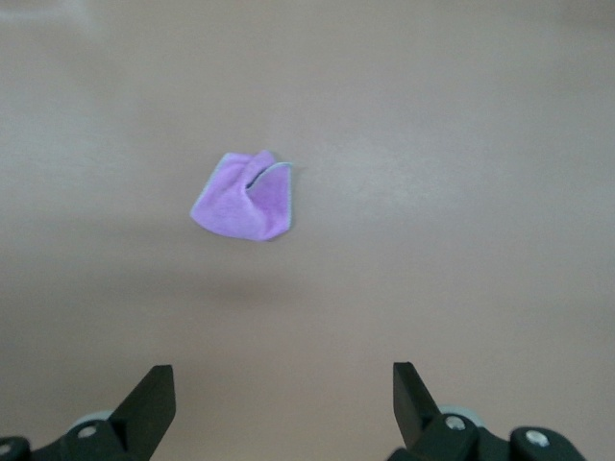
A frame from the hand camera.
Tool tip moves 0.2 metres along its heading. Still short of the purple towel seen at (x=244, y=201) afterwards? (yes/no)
Yes.
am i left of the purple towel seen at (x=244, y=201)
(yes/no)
No.
